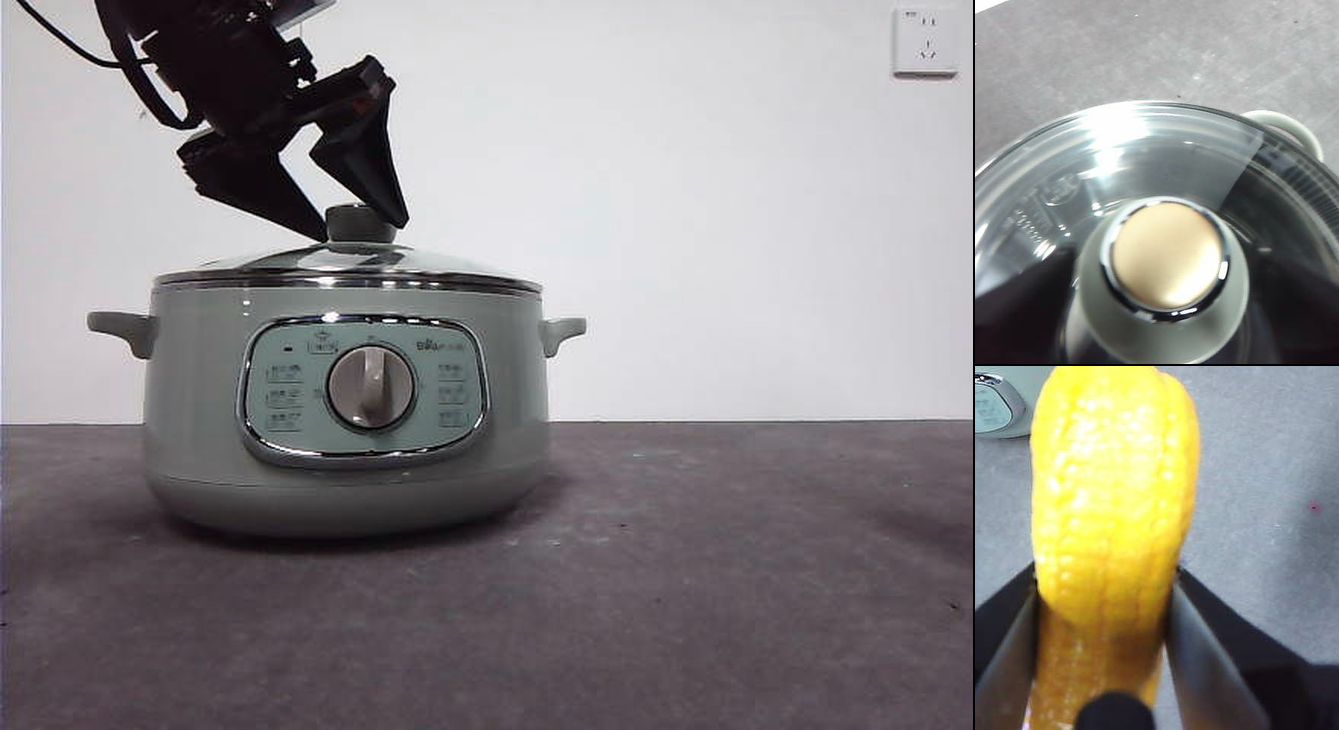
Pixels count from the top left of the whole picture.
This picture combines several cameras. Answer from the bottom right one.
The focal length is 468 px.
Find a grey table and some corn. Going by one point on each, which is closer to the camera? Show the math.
Grey table: at (1287, 442), depth: about 40.4 cm
Corn: at (1114, 498), depth: about 9.9 cm
Comparison: 9.9 < 40.4
Closer to the camera: corn
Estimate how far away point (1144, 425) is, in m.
0.099
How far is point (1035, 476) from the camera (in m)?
0.104
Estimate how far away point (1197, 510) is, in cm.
39.3
